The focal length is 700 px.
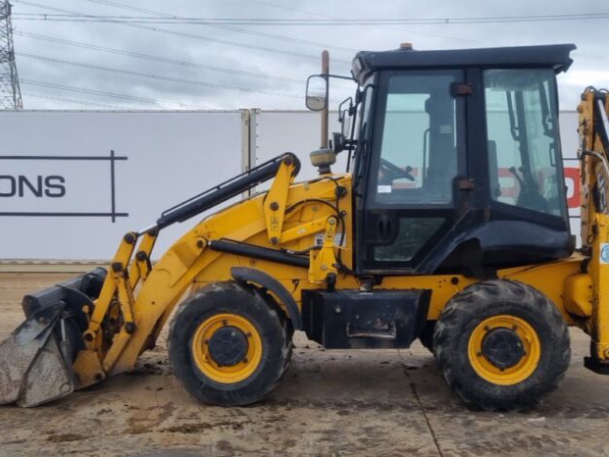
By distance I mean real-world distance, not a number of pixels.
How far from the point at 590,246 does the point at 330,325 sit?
1.98m

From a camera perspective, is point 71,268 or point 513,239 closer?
point 513,239

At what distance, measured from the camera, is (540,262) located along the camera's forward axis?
5.09m

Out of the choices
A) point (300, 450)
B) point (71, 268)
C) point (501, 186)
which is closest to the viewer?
point (300, 450)

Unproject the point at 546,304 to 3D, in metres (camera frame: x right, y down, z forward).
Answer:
(1.63, 0.51, 4.71)

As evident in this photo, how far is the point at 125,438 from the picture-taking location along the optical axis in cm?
434

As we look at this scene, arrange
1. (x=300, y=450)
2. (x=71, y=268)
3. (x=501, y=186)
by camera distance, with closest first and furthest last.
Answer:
(x=300, y=450) < (x=501, y=186) < (x=71, y=268)

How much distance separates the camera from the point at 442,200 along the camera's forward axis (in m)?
4.90

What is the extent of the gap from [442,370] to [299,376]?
4.82ft

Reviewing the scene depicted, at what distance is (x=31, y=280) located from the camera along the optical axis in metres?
11.3

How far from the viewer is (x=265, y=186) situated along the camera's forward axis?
1006 cm

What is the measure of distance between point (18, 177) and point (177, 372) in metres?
8.12

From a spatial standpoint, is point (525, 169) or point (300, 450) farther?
point (525, 169)

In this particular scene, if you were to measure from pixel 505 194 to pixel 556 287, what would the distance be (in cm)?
85

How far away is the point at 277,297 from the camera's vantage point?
4.92 meters

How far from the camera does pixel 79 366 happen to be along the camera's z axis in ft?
16.6

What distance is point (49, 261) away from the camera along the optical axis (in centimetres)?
1180

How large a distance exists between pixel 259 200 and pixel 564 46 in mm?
2403

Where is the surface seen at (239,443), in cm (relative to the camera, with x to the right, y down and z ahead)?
(-40, 132, 426)

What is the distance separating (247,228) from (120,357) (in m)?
1.33

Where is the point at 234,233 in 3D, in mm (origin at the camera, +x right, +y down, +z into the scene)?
(-514, 40, 5134)

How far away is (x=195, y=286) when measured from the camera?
5.21 m

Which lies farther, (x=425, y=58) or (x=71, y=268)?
(x=71, y=268)
